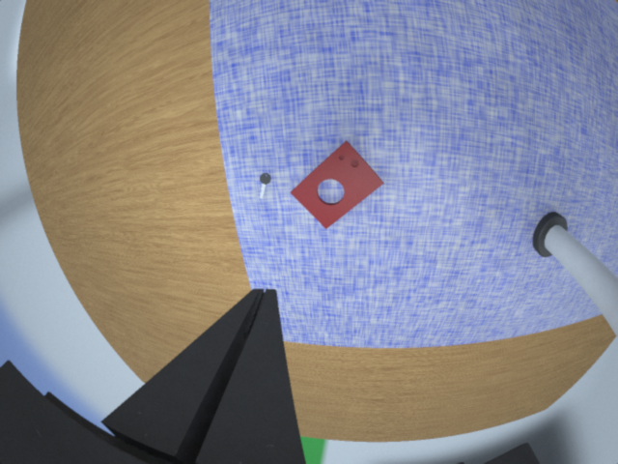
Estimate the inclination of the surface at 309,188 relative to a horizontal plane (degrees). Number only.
0
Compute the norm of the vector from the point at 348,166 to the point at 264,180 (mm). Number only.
131
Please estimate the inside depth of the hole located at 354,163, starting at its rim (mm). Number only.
5
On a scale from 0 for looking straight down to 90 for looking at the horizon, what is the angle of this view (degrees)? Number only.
29
